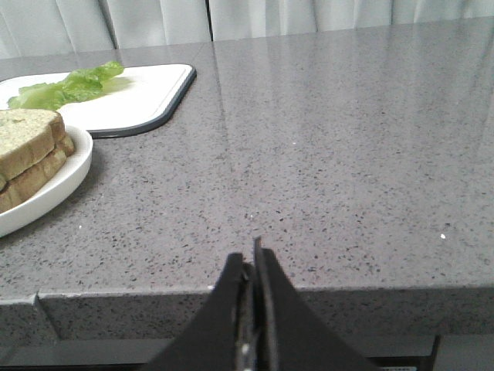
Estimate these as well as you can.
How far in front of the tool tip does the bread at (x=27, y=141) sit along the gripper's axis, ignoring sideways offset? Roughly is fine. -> 18 centimeters.
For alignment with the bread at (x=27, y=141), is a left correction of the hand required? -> Yes.
